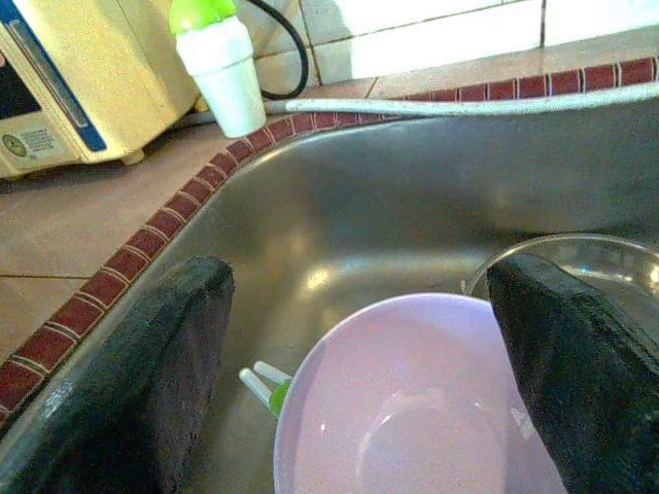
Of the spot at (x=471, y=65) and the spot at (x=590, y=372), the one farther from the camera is the spot at (x=471, y=65).
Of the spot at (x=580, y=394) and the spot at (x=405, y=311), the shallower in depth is the spot at (x=580, y=394).
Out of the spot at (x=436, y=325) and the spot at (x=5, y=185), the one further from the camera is the spot at (x=5, y=185).
